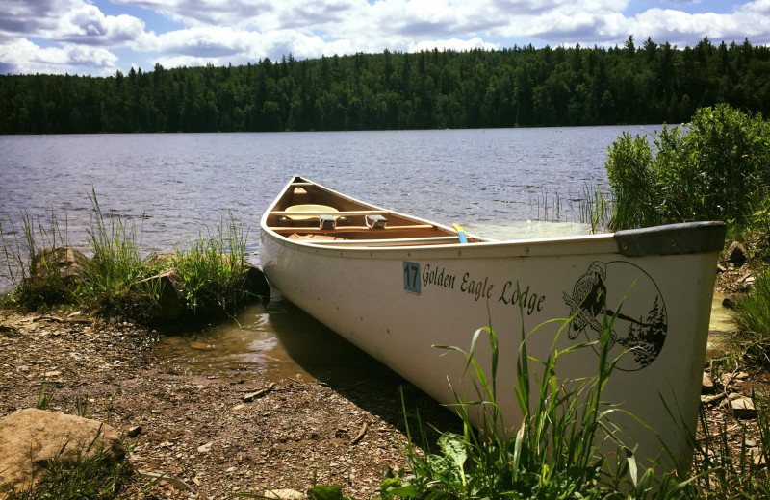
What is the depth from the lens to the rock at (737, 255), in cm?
725.0
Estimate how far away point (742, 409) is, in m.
3.770
